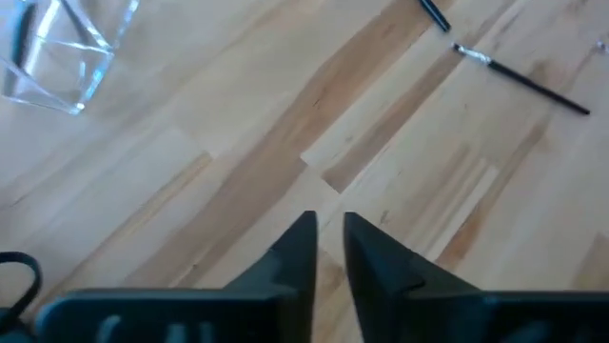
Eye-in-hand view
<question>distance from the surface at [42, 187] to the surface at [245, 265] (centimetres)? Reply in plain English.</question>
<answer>About 15.4 centimetres apart.</answer>
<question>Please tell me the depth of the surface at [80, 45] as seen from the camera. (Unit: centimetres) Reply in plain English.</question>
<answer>It's 24.3 centimetres away.</answer>
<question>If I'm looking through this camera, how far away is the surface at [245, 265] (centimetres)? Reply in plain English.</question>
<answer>It's roughly 22.1 centimetres from the lens.</answer>
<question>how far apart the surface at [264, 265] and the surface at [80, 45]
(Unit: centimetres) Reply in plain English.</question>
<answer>Best guess: 27.5 centimetres.</answer>
